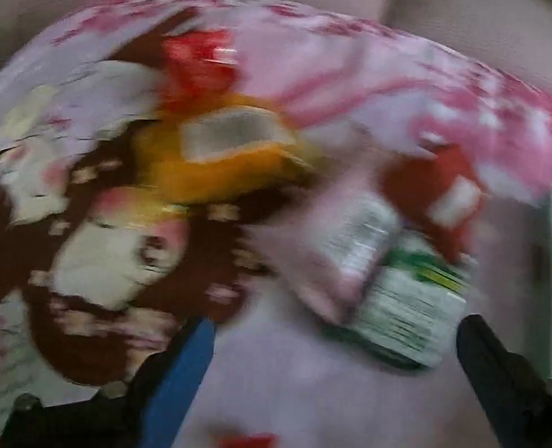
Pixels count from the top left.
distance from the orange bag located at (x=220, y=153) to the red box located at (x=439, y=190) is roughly 4 in
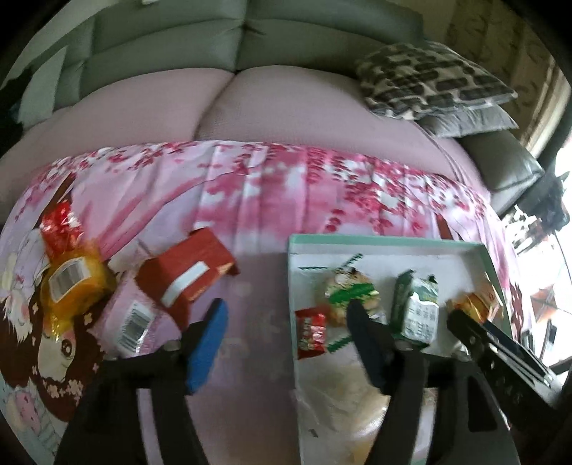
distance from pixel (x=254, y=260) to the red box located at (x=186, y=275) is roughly 3 in
